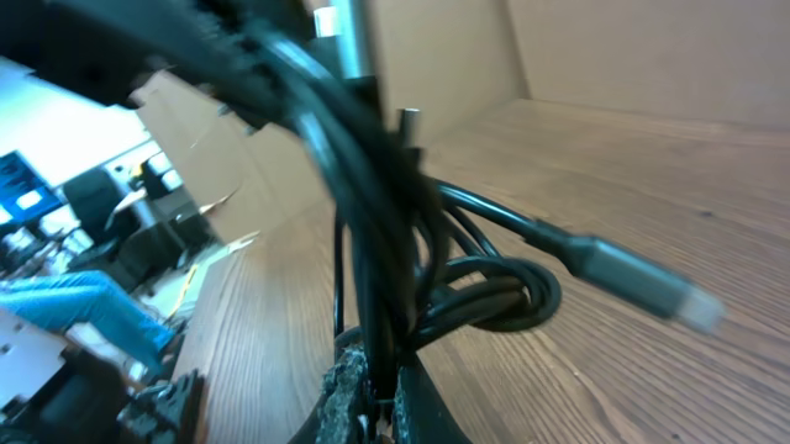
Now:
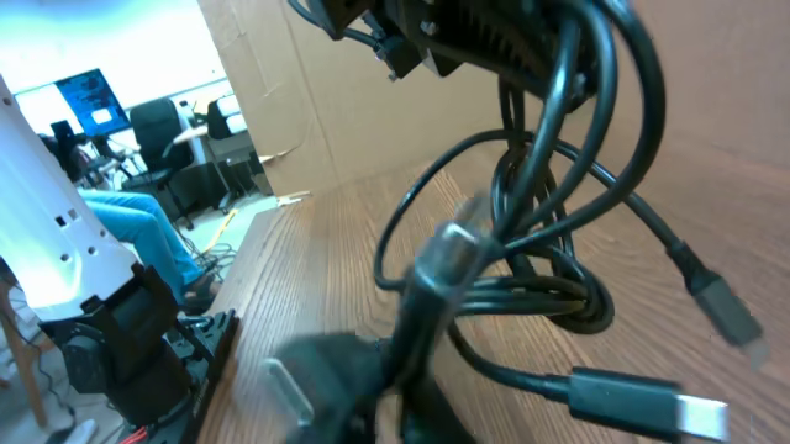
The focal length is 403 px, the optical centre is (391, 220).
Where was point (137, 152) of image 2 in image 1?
[77, 228]
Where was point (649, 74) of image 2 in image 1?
moved
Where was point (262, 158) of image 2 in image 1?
[203, 208]
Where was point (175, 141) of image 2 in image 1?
[117, 209]
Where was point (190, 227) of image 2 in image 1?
[151, 293]
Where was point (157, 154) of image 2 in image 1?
[99, 227]
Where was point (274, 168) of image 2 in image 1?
[217, 216]
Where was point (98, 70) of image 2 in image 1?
[15, 153]
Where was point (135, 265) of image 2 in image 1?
[63, 353]
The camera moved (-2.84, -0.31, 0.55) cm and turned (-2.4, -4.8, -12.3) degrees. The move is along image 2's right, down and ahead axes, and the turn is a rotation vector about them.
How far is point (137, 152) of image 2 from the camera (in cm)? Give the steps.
In image 1: (77, 228)
Lens distortion: small
Without the rotation = (77, 228) rotated by (2.4, 4.8, 12.3) degrees = (134, 151)
Shift in x = 134 - 137 = -3 px, too small to triangulate
Depth by eye ≈ 313.9 cm
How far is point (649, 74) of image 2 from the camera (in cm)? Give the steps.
In image 1: it moved, so can't triangulate
Depth by eye ≈ 10.6 cm
